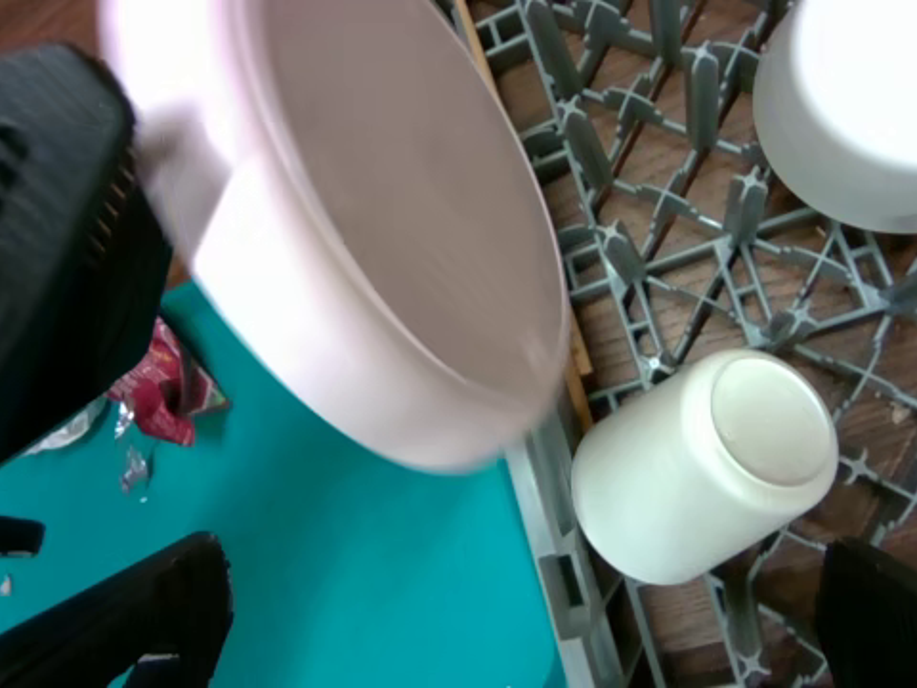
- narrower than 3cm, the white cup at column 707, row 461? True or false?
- False.
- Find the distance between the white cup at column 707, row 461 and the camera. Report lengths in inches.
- 7in.
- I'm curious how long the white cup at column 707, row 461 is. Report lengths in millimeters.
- 93mm.
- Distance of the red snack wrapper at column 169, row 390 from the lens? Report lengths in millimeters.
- 362mm.
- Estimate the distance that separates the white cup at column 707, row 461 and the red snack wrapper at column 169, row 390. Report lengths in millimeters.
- 315mm.
